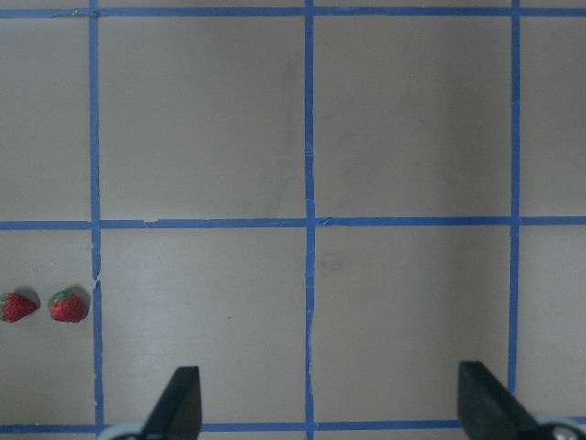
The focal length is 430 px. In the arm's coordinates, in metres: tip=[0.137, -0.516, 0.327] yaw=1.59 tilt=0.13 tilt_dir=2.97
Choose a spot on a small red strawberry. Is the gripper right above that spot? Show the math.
Small red strawberry: pixel (15, 306)
Spot straight below the gripper: (301, 279)
Error right in the image ~ -0.313 m
Error up in the image ~ -0.019 m
Image right, in the arm's axes = (cos(yaw), sin(yaw)) = (cos(1.59), sin(1.59)) = (-0.019, 1.000)
Image up, in the arm's axes = (-sin(yaw), cos(yaw)) = (-1.000, -0.019)
Move = error right * image right + error up * image up = -0.313 * (-0.019, 1.000) + (-0.019) * (-1.000, -0.019) = (0.025, -0.313) m
Target = tip + move = (0.137, -0.516) + (0.025, -0.313) = (0.162, -0.829) m
Length of the move = sqrt(0.025**2 + (-0.313)**2) = 0.314 m
Lined up (within 0.02 m)? 0.314 >= 0.02, so no
